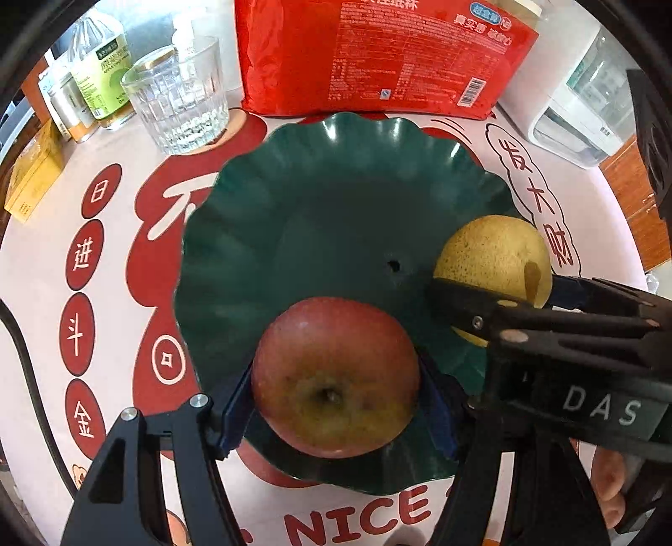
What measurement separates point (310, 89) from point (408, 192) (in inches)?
4.46

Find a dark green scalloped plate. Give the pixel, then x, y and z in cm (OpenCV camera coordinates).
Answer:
(315,210), at (-1.2, -4.6, 15.4)

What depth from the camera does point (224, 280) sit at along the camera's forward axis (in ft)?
0.419

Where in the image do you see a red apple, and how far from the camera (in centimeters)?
(336, 377), 7.5 centimeters

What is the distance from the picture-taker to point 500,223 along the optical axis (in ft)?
0.331

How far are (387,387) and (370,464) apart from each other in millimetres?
61

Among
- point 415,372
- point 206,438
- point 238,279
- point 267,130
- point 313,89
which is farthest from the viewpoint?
point 267,130

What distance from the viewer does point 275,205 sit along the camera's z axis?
0.485ft

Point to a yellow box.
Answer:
(33, 177)

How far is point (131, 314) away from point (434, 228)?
0.687 feet

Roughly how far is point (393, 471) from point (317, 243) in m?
0.132

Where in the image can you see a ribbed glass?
(181,95)

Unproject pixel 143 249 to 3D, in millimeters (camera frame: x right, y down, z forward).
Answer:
(-134, -25, 144)

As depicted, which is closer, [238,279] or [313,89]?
[238,279]

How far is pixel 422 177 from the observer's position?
16.8 centimetres

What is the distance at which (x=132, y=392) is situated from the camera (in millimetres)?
116

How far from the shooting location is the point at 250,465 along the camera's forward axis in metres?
0.114

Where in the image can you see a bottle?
(100,71)

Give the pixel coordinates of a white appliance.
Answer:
(580,117)

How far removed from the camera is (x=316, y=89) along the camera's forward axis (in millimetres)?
161

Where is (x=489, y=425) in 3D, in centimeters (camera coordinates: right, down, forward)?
(4.7, 4.2, 5.9)

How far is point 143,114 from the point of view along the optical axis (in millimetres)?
126

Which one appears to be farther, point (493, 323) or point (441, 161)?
point (441, 161)
